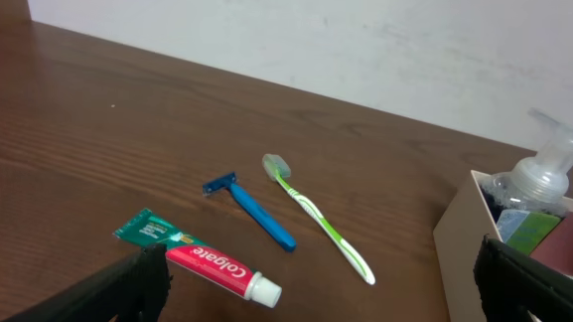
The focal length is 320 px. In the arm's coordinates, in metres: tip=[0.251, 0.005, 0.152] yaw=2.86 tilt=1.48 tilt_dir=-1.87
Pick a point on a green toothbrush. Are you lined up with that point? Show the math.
Green toothbrush: at (277, 168)
Going straight down, the gripper lands: below the picture
Gap right in the picture ~ -0.008 m
Gap up in the picture ~ 0.246 m
Picture right, in the arm's axes = (cos(yaw), sin(yaw)) = (cos(2.86), sin(2.86)) = (-0.961, 0.278)
Picture up, in the arm's axes = (-sin(yaw), cos(yaw)) = (-0.278, -0.961)
Move = gap right * picture right + gap up * picture up = -0.008 * (-0.961, 0.278) + 0.246 * (-0.278, -0.961) = (-0.061, -0.239) m
New position = tip + move = (0.251, 0.005) + (-0.061, -0.239) = (0.190, -0.234) m
Length of the move = sqrt((-0.061)**2 + (-0.239)**2) = 0.247 m
Lined up (within 0.02 m)? 0.247 >= 0.02, so no
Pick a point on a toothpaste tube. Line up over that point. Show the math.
Toothpaste tube: at (147, 231)
Going straight down, the gripper lands: below the picture
Gap right in the picture ~ -0.106 m
Gap up in the picture ~ 0.129 m
Picture right, in the arm's axes = (cos(yaw), sin(yaw)) = (cos(2.86), sin(2.86)) = (-0.961, 0.278)
Picture up, in the arm's axes = (-sin(yaw), cos(yaw)) = (-0.278, -0.961)
Move = gap right * picture right + gap up * picture up = -0.106 * (-0.961, 0.278) + 0.129 * (-0.278, -0.961) = (0.066, -0.153) m
New position = tip + move = (0.251, 0.005) + (0.066, -0.153) = (0.317, -0.148) m
Length of the move = sqrt(0.066**2 + (-0.153)**2) = 0.167 m
Lined up before the move (within 0.02 m)? 0.167 >= 0.02, so no
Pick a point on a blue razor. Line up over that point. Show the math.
Blue razor: at (226, 182)
Going straight down, the gripper lands: below the picture
Gap right in the picture ~ -0.058 m
Gap up in the picture ~ 0.208 m
Picture right, in the arm's axes = (cos(yaw), sin(yaw)) = (cos(2.86), sin(2.86)) = (-0.961, 0.278)
Picture up, in the arm's axes = (-sin(yaw), cos(yaw)) = (-0.278, -0.961)
Move = gap right * picture right + gap up * picture up = -0.058 * (-0.961, 0.278) + 0.208 * (-0.278, -0.961) = (-0.002, -0.216) m
New position = tip + move = (0.251, 0.005) + (-0.002, -0.216) = (0.249, -0.211) m
Length of the move = sqrt((-0.002)**2 + (-0.216)**2) = 0.216 m
Lined up before the move (within 0.02 m)? 0.216 >= 0.02, so no
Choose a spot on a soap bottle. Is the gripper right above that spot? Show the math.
Soap bottle: at (528, 189)
Going straight down, the gripper lands: below the picture
Gap right in the picture ~ 0.204 m
Gap up in the picture ~ 0.153 m
Picture right, in the arm's axes = (cos(yaw), sin(yaw)) = (cos(2.86), sin(2.86)) = (-0.961, 0.278)
Picture up, in the arm's axes = (-sin(yaw), cos(yaw)) = (-0.278, -0.961)
Move = gap right * picture right + gap up * picture up = 0.204 * (-0.961, 0.278) + 0.153 * (-0.278, -0.961) = (-0.239, -0.090) m
New position = tip + move = (0.251, 0.005) + (-0.239, -0.090) = (0.012, -0.085) m
Length of the move = sqrt((-0.239)**2 + (-0.090)**2) = 0.255 m
Lined up (within 0.02 m)? 0.255 >= 0.02, so no
